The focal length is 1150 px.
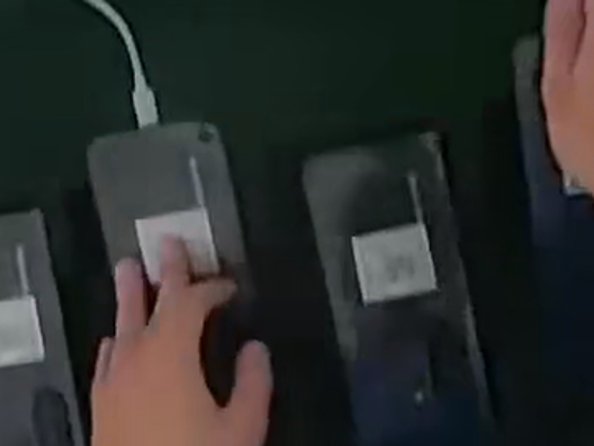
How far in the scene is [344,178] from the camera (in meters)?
0.64

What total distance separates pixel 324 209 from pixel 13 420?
0.22 metres

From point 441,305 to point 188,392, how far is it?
6.58 inches

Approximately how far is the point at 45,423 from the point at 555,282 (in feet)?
0.97

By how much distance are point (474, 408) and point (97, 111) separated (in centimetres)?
26.2

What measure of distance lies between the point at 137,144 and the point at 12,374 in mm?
157

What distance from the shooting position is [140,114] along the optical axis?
627mm

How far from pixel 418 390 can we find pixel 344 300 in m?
0.06

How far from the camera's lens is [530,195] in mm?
636

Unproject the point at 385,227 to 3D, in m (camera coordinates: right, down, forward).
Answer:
(0.049, 0.003, 0.647)

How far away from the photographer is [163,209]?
63.5 cm

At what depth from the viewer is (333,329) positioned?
2.138 feet

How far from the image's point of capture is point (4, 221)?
654 millimetres

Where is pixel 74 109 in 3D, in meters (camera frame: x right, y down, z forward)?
(-0.124, -0.063, 0.635)

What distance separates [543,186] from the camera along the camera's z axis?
63.6 cm

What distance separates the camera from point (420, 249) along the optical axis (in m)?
0.65

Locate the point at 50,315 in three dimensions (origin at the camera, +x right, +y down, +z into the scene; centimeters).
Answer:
(-14.2, 5.3, 65.8)

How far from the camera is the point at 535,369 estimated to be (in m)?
0.64
